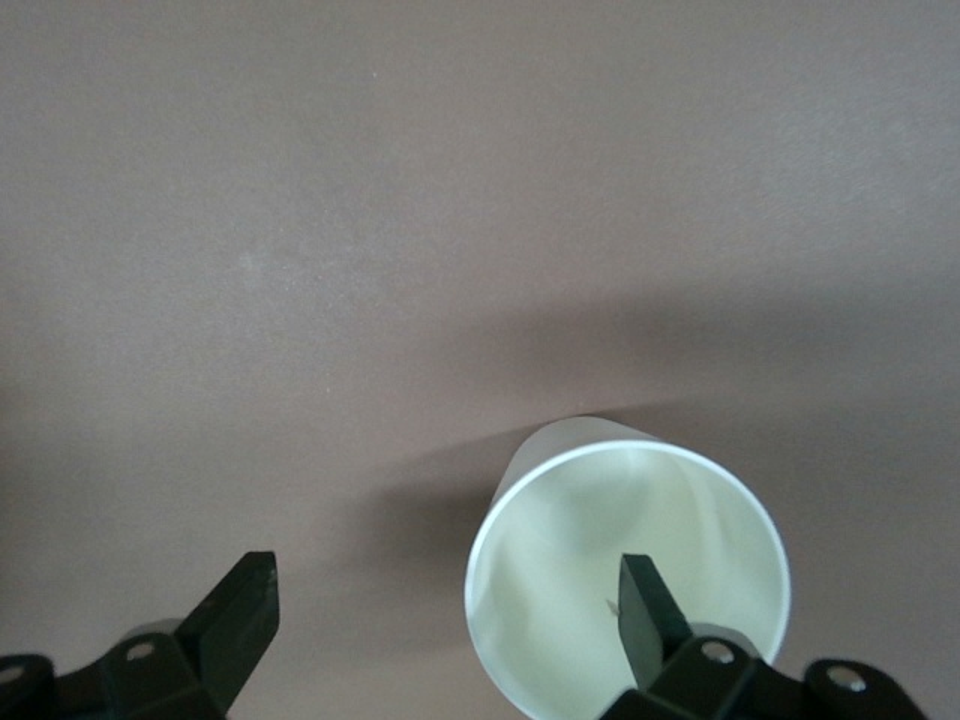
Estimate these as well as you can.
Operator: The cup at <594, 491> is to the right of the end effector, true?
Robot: Yes.
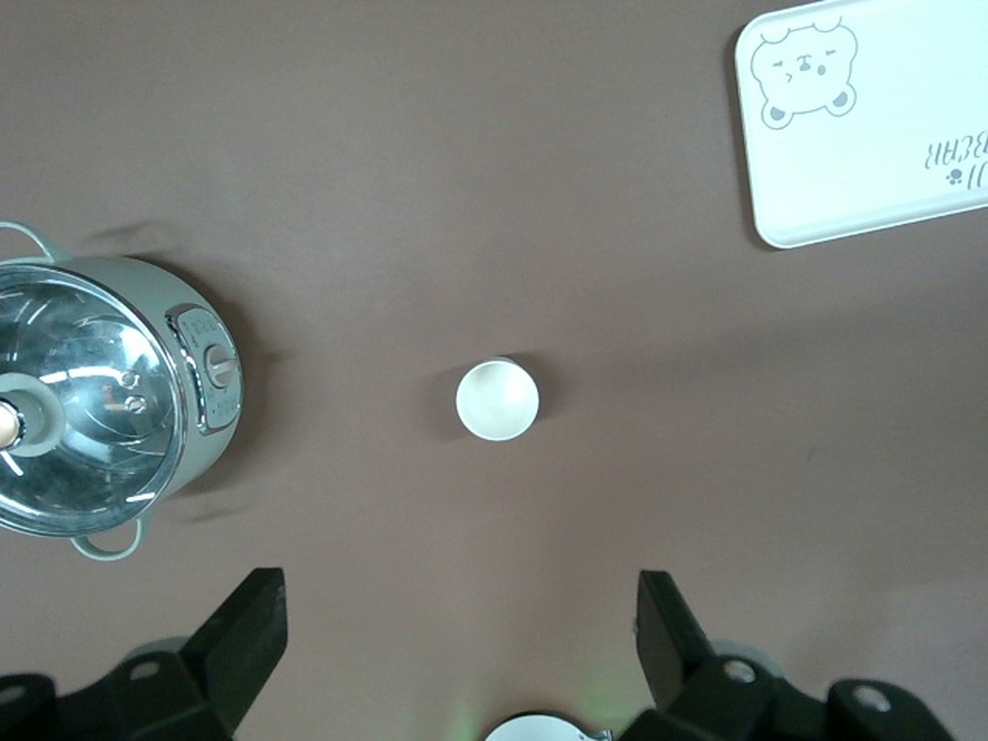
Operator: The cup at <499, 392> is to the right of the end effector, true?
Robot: Yes.
